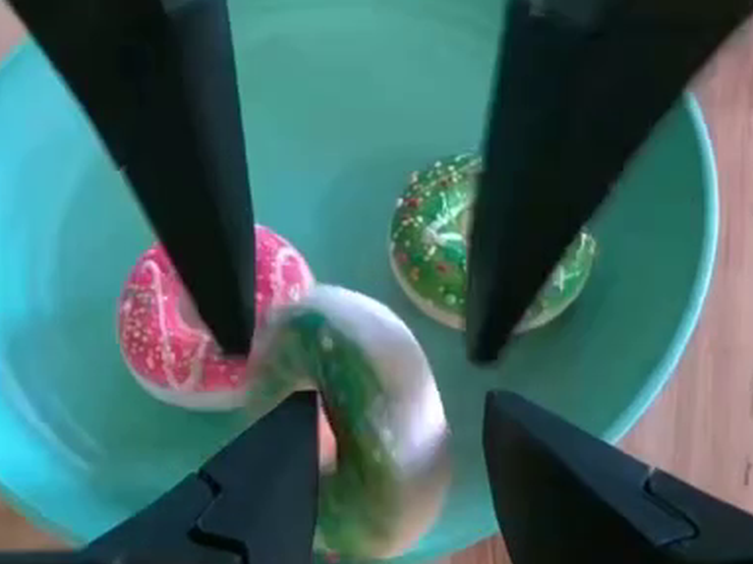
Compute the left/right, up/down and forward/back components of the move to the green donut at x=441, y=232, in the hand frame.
1.0 centimeters right, 2.0 centimeters up, 5.0 centimeters forward
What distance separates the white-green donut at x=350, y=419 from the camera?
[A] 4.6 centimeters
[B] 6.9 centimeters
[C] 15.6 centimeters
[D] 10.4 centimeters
D
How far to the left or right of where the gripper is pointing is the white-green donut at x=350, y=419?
1.0 centimeters left
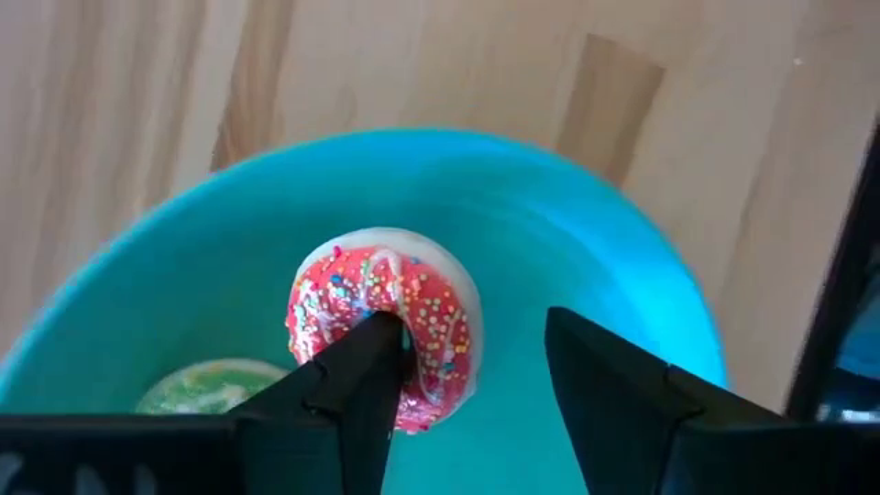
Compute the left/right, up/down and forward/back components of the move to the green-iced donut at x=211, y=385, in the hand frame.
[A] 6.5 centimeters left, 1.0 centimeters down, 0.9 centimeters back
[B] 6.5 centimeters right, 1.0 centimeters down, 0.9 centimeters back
A
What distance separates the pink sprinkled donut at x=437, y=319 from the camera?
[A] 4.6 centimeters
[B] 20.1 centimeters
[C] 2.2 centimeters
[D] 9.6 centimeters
D
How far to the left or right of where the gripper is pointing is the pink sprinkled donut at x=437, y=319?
1.1 centimeters left
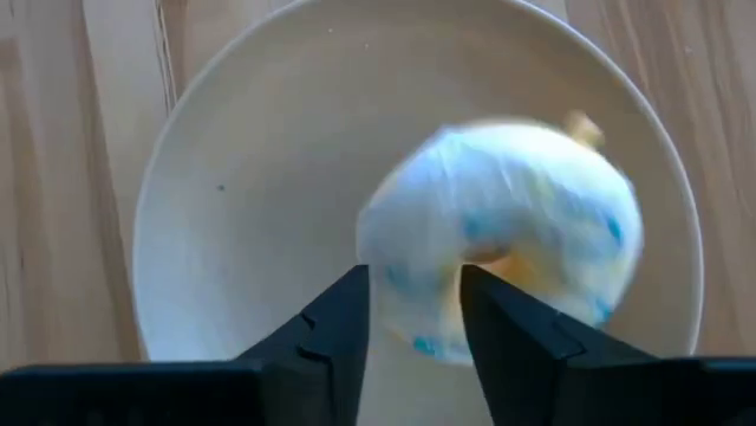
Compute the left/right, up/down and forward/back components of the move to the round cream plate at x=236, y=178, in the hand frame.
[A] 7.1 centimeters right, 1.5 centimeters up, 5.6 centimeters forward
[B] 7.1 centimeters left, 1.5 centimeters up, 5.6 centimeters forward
B
